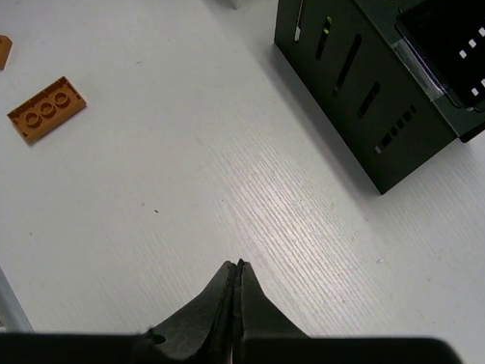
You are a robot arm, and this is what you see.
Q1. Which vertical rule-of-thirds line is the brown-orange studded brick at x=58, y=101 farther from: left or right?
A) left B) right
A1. B)

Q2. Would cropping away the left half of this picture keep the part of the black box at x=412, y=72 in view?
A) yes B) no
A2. A)

